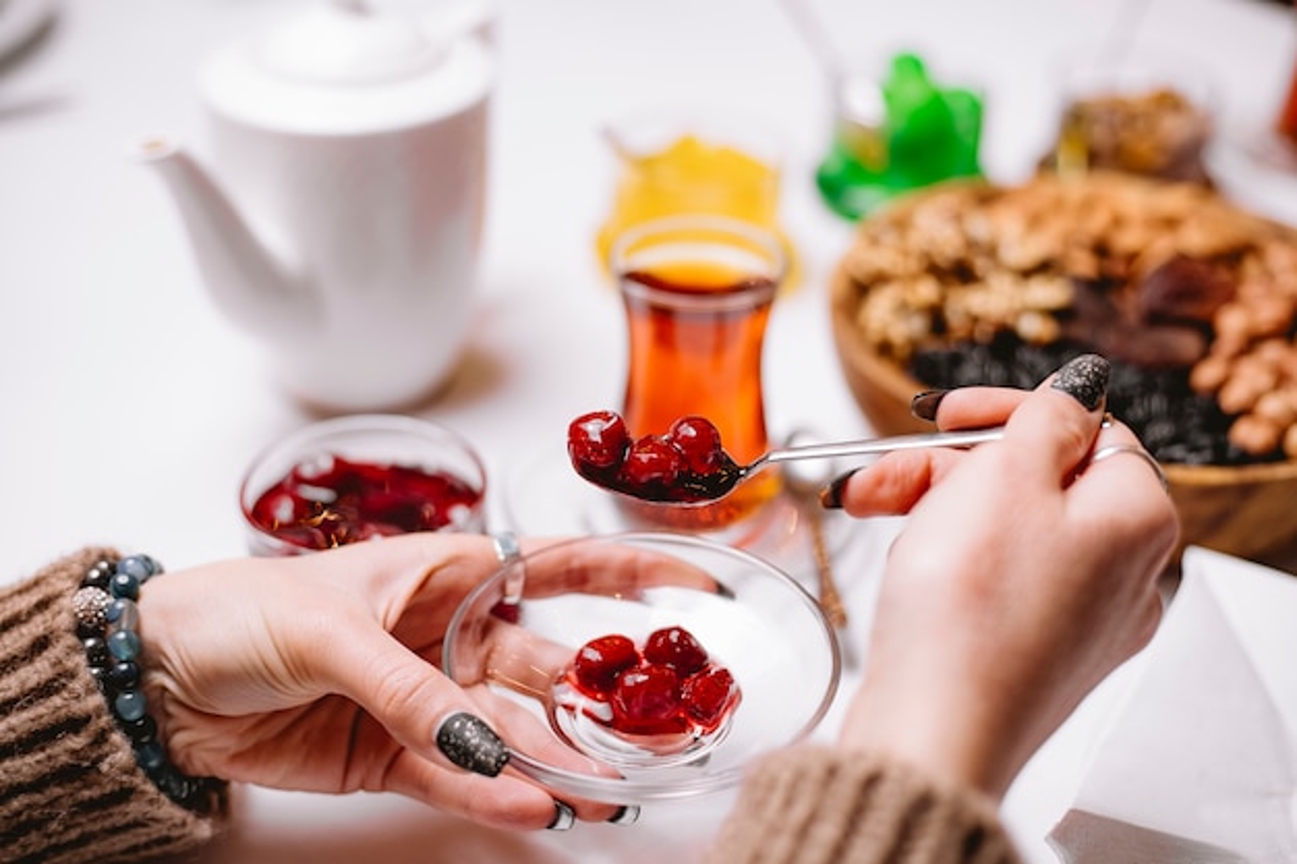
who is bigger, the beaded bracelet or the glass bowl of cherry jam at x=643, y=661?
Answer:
The glass bowl of cherry jam
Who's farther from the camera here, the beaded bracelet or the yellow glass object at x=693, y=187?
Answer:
The yellow glass object
